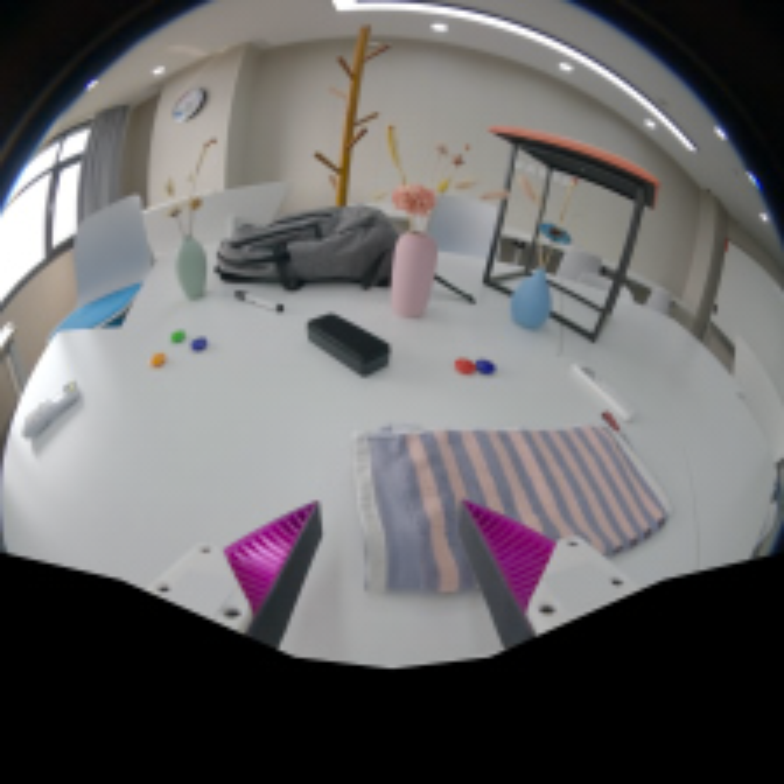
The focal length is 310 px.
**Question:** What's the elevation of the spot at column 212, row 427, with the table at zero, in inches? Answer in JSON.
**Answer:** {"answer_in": 0.0}

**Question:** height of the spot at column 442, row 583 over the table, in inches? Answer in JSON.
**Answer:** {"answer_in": 0.7}

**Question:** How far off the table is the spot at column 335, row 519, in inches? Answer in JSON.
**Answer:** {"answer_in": 0.0}

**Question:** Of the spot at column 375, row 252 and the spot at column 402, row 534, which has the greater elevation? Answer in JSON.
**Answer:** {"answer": "spot at column 375, row 252"}

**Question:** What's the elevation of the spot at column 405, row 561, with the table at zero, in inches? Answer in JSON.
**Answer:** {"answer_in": 0.8}

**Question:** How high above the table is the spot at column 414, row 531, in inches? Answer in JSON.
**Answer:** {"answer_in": 0.8}

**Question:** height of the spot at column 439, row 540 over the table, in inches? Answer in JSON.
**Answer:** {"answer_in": 0.7}

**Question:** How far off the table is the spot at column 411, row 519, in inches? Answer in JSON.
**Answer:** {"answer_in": 0.7}

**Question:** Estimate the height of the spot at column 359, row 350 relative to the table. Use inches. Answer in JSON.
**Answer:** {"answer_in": 1.1}

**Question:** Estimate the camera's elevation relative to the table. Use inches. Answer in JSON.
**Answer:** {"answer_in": 9.4}

